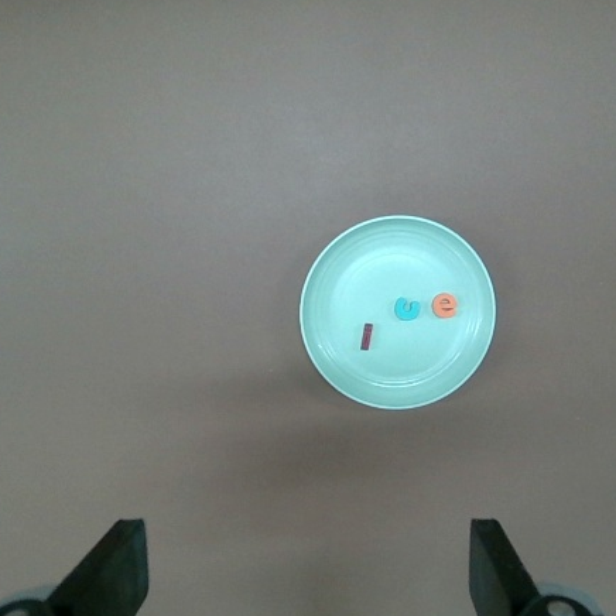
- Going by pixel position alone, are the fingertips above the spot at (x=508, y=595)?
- yes
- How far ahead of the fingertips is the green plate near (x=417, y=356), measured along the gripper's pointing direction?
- 0.415 meters
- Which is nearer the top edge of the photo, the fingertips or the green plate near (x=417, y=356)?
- the green plate near (x=417, y=356)
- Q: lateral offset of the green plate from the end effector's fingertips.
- 0.086 meters right
